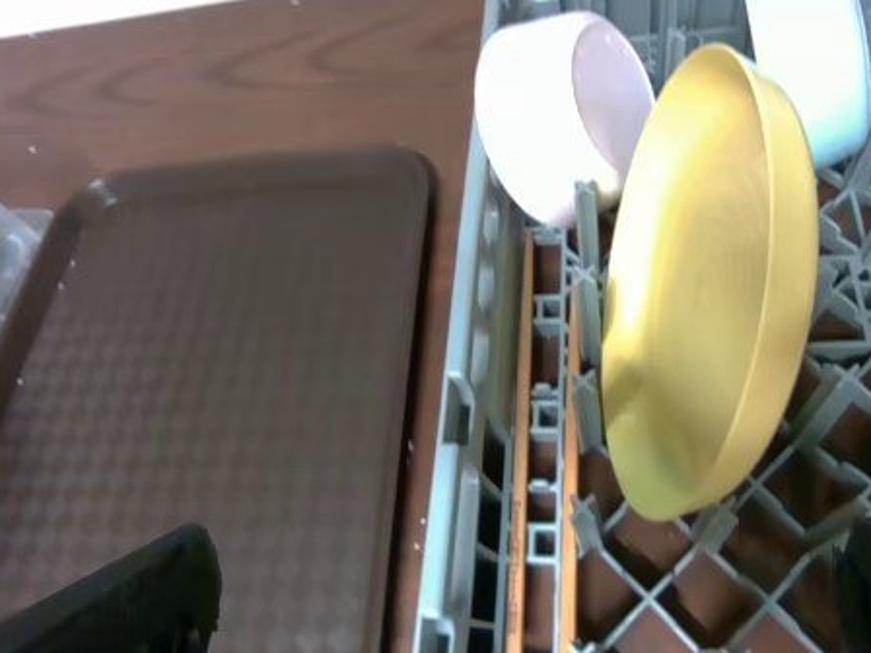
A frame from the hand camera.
(1) How far does the hand have to reach forward to get level with the white bowl at pixel [564, 88]?
Solution: 26.2 centimeters
(2) Across and up/down, how far is the white bowl at pixel [564, 88] from where the TCP is pointing?
Solution: right by 2.1 centimeters / up by 5.8 centimeters
